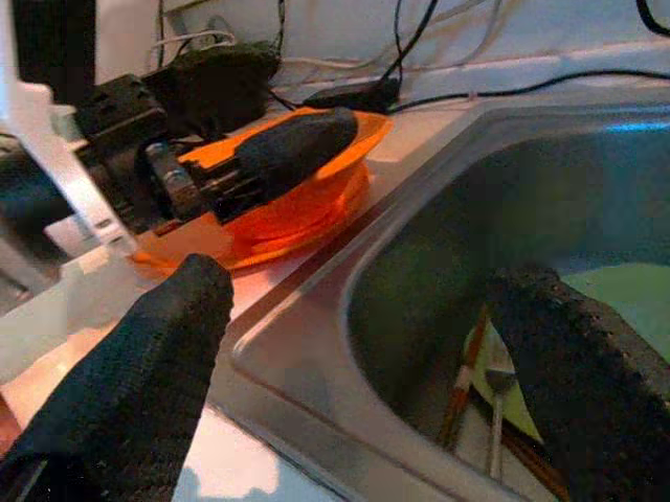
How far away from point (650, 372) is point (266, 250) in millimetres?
270

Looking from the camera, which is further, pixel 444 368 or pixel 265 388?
pixel 444 368

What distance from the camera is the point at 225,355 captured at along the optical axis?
0.802 ft

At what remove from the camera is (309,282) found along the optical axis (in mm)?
284

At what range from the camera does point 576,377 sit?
0.237ft

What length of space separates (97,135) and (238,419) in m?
0.142

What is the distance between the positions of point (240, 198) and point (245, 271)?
13.8cm

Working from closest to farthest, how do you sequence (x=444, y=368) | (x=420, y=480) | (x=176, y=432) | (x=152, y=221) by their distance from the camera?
(x=176, y=432)
(x=420, y=480)
(x=152, y=221)
(x=444, y=368)

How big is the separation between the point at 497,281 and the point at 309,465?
0.122 meters

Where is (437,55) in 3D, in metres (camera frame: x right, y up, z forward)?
(0.135, 0.245, 0.527)

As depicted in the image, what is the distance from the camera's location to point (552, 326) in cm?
7.9

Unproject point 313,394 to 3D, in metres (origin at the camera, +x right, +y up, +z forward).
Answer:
(-0.009, -0.072, 0.205)

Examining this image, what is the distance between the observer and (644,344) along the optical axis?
0.067 meters

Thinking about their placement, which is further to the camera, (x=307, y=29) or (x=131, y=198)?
(x=307, y=29)

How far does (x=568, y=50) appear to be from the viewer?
0.443 m

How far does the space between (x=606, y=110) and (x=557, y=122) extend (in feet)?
0.141

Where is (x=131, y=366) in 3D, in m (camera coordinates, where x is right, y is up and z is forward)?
(-0.030, -0.018, 0.063)

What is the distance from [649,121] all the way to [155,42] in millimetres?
806

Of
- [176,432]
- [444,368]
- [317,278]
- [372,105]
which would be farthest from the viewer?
[372,105]

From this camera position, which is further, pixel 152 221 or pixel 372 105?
pixel 372 105

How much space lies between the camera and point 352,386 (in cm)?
20.4

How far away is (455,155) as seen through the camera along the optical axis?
0.405 metres

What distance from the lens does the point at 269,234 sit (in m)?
0.311
